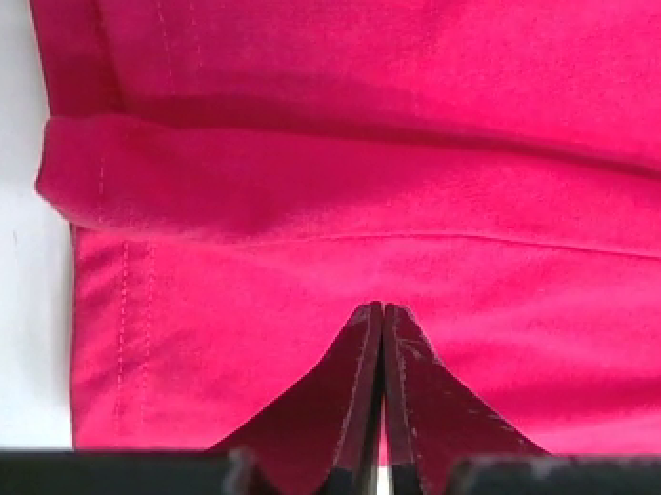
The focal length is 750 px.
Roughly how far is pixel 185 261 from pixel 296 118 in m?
0.050

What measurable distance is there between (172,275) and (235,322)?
0.076 feet

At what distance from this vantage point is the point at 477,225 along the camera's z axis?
0.181m

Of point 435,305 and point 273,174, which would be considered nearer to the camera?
point 273,174

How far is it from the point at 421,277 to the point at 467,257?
0.52 inches

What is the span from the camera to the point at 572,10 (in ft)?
0.523

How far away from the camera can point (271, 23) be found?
16.3 centimetres

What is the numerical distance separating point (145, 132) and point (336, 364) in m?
0.081

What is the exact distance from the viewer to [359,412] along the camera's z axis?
97 mm

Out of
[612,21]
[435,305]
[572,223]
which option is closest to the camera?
[612,21]

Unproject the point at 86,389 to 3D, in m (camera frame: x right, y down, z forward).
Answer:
(-0.067, 0.039, 0.223)

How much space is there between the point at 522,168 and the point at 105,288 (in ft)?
0.361

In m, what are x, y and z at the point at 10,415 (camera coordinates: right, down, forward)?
(-0.099, 0.052, 0.251)

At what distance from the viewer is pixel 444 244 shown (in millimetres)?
188

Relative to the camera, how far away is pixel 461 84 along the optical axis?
6.78 inches

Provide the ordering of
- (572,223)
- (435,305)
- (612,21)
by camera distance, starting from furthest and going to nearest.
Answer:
(435,305), (572,223), (612,21)

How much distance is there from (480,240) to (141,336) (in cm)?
9.5

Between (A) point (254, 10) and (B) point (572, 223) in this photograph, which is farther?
(B) point (572, 223)

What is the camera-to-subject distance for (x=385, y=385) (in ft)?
0.374

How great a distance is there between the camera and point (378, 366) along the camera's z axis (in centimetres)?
11.7

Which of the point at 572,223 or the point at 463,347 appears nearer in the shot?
the point at 572,223

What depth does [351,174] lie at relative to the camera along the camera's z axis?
0.174 m

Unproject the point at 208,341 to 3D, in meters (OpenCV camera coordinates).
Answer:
(-0.033, 0.026, 0.220)
